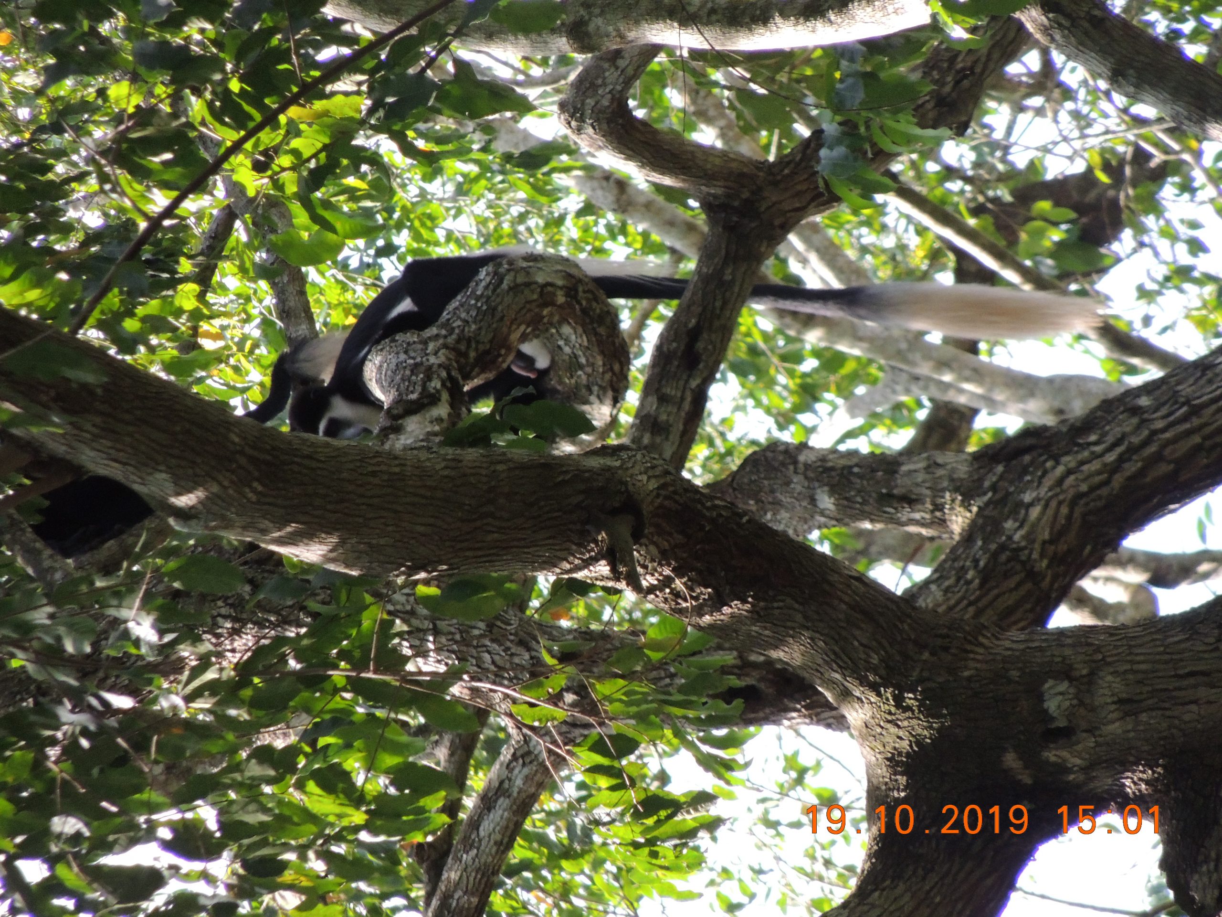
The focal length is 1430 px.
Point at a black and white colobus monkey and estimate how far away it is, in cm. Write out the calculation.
Location: (444, 279)
Edge pixels: (48, 492), (1089, 301)
Span in pixels = √((1089 − 48)² + (492 − 301)²) = 1058 px
Physical span ≈ 125.0 cm
Distance from the camera = focal length × physical span / span in pixels = 1430 × 125.0 / 1058 = 169.0 cm
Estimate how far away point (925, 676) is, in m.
1.17
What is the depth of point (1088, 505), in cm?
129.4
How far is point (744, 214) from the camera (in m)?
1.54
